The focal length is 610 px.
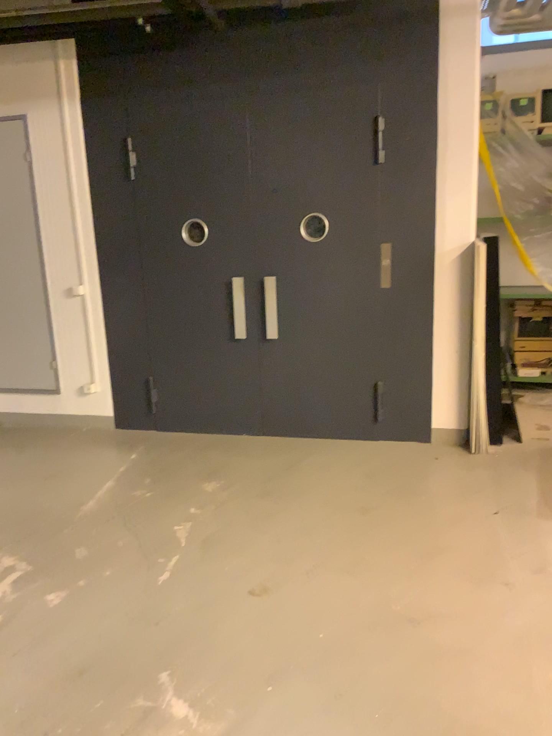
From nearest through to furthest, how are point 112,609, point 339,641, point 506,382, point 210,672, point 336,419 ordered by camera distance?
1. point 210,672
2. point 339,641
3. point 112,609
4. point 506,382
5. point 336,419

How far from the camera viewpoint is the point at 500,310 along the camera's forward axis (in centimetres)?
416

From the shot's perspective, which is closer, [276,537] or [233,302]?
[276,537]

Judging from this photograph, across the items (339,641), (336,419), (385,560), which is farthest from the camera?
(336,419)

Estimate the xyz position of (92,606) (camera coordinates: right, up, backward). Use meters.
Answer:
(-0.78, -1.05, -2.60)

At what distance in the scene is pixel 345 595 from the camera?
2.62 metres

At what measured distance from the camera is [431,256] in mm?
4105

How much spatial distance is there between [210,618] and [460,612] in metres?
1.01

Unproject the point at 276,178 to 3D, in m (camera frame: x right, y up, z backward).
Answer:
(0.01, 1.26, -4.23)

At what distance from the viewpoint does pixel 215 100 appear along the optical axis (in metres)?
4.22

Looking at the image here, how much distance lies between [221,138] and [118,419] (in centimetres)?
229

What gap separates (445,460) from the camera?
13.4ft

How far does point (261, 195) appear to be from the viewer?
4.28m

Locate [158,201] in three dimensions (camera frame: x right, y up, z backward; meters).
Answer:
(-0.86, 1.16, -4.49)

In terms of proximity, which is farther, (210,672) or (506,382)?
(506,382)

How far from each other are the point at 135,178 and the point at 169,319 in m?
1.06

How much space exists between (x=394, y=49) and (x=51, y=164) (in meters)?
2.58

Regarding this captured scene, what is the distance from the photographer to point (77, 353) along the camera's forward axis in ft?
16.2

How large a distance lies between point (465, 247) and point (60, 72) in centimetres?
315

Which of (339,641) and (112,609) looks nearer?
(339,641)

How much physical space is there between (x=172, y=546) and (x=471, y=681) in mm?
1549

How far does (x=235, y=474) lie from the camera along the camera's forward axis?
3.98m

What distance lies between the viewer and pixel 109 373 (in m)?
4.84
